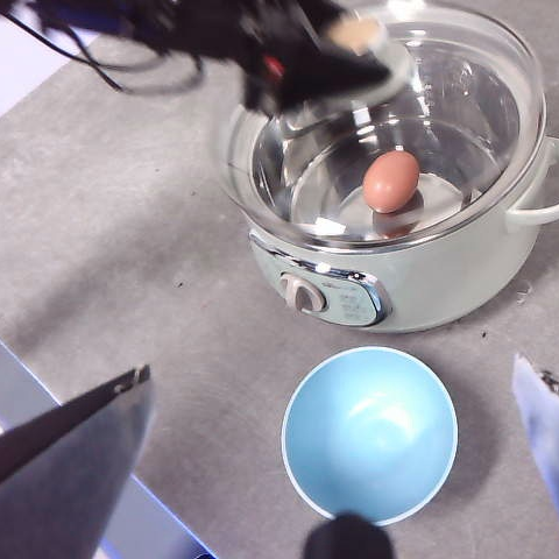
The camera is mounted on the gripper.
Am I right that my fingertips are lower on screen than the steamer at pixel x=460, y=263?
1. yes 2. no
1

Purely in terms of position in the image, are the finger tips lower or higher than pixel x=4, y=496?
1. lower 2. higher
2

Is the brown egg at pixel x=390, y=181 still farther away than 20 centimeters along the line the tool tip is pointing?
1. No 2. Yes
2

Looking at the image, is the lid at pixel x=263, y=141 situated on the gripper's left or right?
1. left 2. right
1

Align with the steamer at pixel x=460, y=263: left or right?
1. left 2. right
2

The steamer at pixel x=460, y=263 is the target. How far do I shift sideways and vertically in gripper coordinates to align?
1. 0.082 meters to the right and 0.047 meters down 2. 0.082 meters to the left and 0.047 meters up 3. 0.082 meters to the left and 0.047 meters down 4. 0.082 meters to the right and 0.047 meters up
1

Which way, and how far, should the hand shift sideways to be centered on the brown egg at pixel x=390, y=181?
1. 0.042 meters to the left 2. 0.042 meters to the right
2

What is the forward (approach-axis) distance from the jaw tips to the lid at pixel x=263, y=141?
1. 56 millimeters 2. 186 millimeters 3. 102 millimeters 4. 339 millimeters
4

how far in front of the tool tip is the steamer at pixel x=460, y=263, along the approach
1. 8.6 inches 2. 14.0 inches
1

